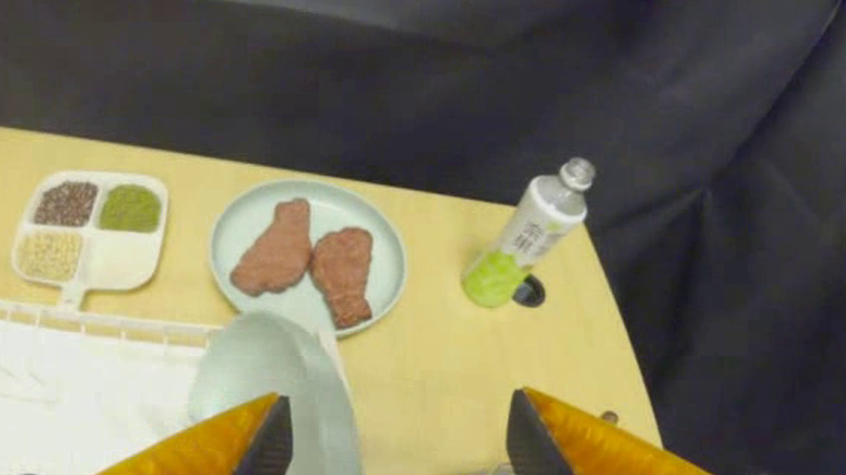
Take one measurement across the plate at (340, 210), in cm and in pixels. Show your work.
Actual span: about 21.4 cm
Opposite edges: (213, 228), (404, 280)
Apparent span = sqrt((404 - 213)^2 + (280 - 228)^2) = 198 px
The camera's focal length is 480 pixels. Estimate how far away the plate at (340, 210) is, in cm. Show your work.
Depth = focal length * actual span / apparent span = 480 * 21.4 / 198 = 51.9 cm
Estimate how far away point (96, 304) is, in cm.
38.2
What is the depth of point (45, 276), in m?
0.372
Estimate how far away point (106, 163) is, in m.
0.520
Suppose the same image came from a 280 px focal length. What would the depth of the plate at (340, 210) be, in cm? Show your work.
Depth = focal length * actual span / apparent span = 280 * 21.4 / 198 = 30.3 cm
